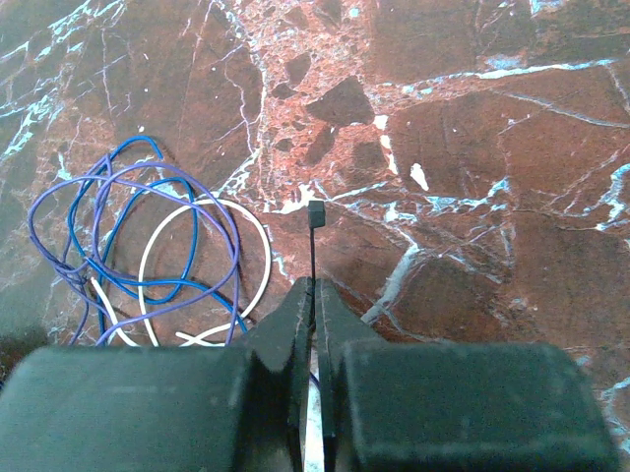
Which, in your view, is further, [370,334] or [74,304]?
[74,304]

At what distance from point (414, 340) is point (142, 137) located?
179mm

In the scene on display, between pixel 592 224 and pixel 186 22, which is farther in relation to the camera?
pixel 186 22

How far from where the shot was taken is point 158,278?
0.192m

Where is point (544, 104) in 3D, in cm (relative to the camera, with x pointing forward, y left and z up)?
(13.6, -8.1, 4.8)

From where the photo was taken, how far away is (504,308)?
129 mm

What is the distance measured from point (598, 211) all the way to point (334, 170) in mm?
95

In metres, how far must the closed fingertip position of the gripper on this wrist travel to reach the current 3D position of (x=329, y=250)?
0.019

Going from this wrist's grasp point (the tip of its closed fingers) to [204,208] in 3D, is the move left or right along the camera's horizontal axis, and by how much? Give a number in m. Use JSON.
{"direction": "left", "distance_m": 0.050}

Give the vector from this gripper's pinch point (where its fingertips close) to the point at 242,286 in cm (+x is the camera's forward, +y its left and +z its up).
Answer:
(2.3, 2.8, -0.3)

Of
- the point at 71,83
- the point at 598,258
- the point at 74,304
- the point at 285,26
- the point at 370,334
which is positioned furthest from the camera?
the point at 71,83

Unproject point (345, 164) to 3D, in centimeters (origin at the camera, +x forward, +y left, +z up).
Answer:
(16.3, -1.2, 3.1)

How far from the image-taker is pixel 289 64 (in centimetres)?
18.5

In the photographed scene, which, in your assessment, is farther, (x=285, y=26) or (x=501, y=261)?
(x=285, y=26)

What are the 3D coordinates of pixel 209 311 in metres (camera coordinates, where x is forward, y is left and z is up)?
(0.176, 0.050, -0.033)

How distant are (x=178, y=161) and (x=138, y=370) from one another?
18.7 centimetres

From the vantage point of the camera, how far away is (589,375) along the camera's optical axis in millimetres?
116

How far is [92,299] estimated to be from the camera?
8.22 inches

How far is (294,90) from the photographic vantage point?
0.181 metres

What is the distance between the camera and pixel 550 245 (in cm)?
12.7

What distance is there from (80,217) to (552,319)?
0.795 ft

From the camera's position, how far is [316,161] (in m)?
0.169

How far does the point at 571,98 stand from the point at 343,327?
11.5 cm

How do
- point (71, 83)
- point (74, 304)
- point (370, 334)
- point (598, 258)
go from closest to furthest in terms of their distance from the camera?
point (370, 334) → point (598, 258) → point (74, 304) → point (71, 83)

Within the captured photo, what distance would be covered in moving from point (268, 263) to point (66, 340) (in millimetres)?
134

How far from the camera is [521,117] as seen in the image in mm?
138

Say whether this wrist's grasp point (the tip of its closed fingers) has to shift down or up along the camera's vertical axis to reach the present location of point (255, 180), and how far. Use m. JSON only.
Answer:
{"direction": "up", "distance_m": 0.045}
